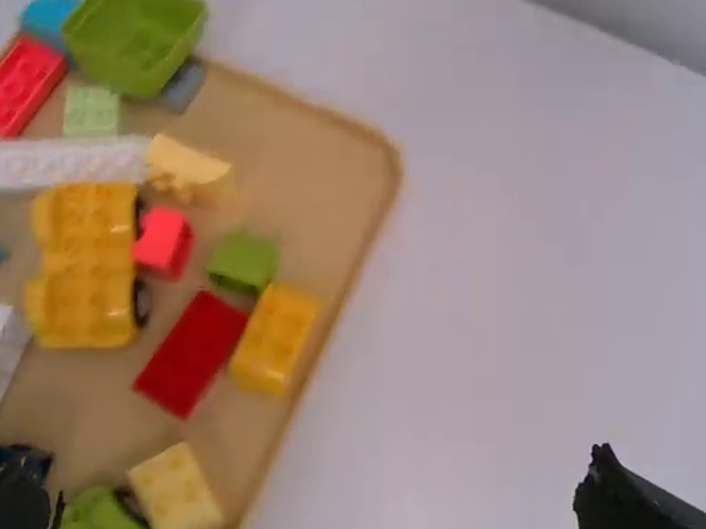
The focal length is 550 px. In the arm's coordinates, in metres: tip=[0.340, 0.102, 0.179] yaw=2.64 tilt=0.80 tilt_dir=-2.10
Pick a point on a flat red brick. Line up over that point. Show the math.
Flat red brick: at (191, 352)
Spot straight below the gripper: (297, 487)
Gap right in the picture ≈ -0.057 m
Gap up in the picture ≈ 0.069 m
Picture right, in the arm's axes = (cos(yaw), sin(yaw)) = (cos(2.64), sin(2.64)) = (-0.877, 0.481)
Picture up, in the arm's axes = (-sin(yaw), cos(yaw)) = (-0.481, -0.877)
Move = gap right × picture right + gap up × picture up = -0.057 × (-0.877, 0.481) + 0.069 × (-0.481, -0.877) = (0.017, -0.088) m
Goal = tip + move = (0.340, 0.102) + (0.017, -0.088) = (0.357, 0.014) m
Length of the move = √(0.017² + (-0.088)²) = 0.090 m
Lined up before the move (within 0.02 m)? 0.090 ≥ 0.02, so no
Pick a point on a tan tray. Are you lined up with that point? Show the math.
Tan tray: at (330, 163)
Spot straight below the gripper: (297, 487)
Gap right in the picture ≈ 0.021 m
Gap up in the picture ≈ 0.193 m
Picture right, in the arm's axes = (cos(yaw), sin(yaw)) = (cos(2.64), sin(2.64)) = (-0.877, 0.481)
Picture up, in the arm's axes = (-sin(yaw), cos(yaw)) = (-0.481, -0.877)
Move = gap right × picture right + gap up × picture up = 0.021 × (-0.877, 0.481) + 0.193 × (-0.481, -0.877) = (-0.111, -0.159) m
Goal = tip + move = (0.340, 0.102) + (-0.111, -0.159) = (0.229, -0.057) m
Length of the move = √((-0.111)² + (-0.159)²) = 0.194 m
Lined up (within 0.02 m)? 0.194 ≥ 0.02, so no
